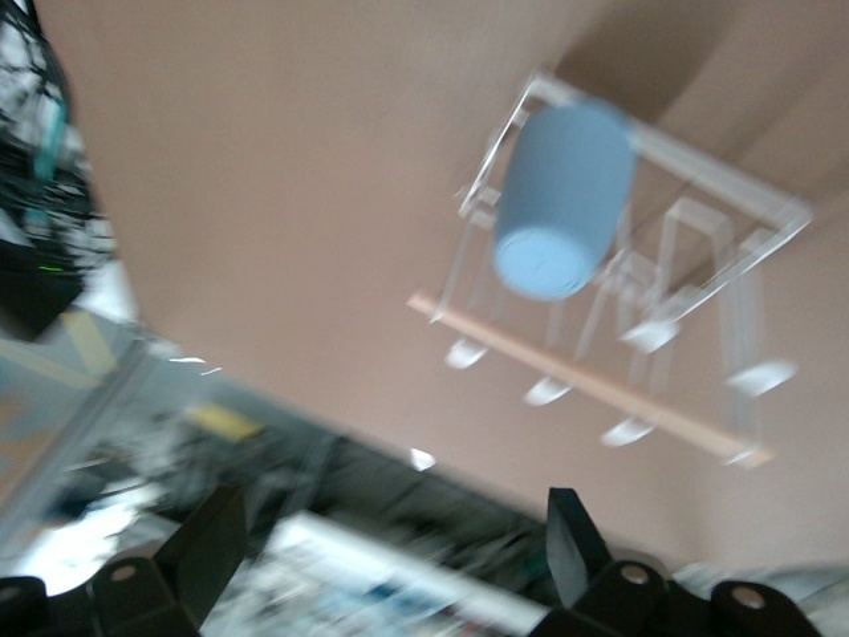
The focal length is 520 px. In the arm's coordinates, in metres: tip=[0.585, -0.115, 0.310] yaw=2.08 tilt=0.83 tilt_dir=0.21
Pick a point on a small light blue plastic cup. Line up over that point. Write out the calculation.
Small light blue plastic cup: at (563, 203)
Going straight down, the gripper lands at: (518, 172)
Error right in the image ≈ 0.028 m
Error up in the image ≈ 0.003 m
Image right, in the arm's axes = (cos(yaw), sin(yaw)) = (cos(2.08), sin(2.08)) = (-0.487, 0.873)
Image up, in the arm's axes = (-sin(yaw), cos(yaw)) = (-0.873, -0.487)
Move = error right × image right + error up × image up = 0.028 × (-0.487, 0.873) + 0.003 × (-0.873, -0.487) = (-0.016, 0.023) m
Target = tip + move = (0.585, -0.115) + (-0.016, 0.023) = (0.569, -0.092) m
Length of the move = √((-0.016)² + 0.023²) = 0.028 m
Already lined up (within 0.02 m)? 0.028 ≥ 0.02, so no
